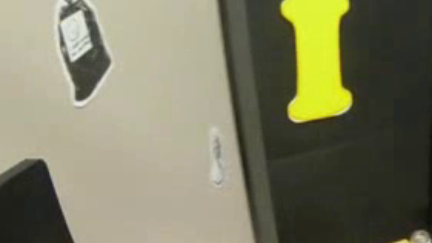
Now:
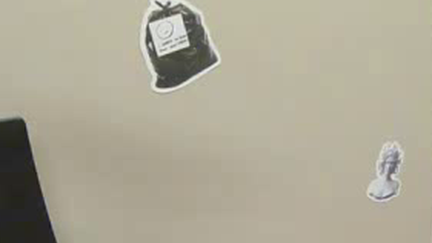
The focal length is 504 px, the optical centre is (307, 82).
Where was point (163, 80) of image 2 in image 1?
moved
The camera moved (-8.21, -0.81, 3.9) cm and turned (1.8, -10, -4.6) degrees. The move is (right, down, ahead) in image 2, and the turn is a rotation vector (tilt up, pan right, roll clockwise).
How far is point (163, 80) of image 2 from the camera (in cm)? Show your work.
In image 1: it moved, so can't triangulate
Estimated depth ≈ 24.9 cm
